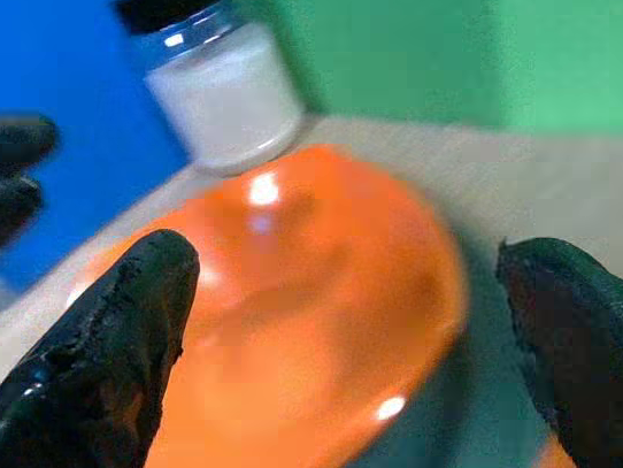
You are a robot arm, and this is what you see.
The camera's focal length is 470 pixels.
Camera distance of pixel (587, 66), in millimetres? about 254 mm
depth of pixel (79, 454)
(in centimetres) about 6.2 cm
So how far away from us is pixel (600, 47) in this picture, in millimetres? about 244 mm
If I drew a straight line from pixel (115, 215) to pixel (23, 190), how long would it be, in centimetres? about 26.8 cm
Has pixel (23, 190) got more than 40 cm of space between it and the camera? no
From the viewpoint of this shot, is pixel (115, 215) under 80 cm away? yes
